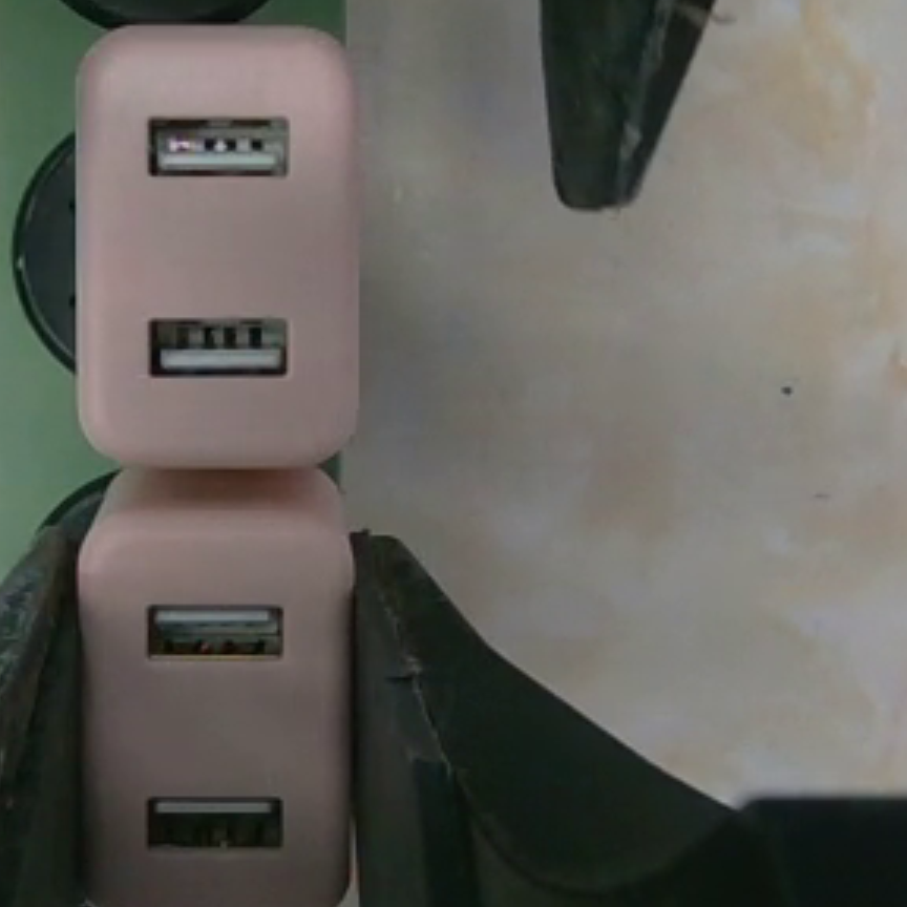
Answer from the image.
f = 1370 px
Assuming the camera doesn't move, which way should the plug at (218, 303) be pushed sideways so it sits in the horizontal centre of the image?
right
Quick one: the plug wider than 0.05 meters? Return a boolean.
false
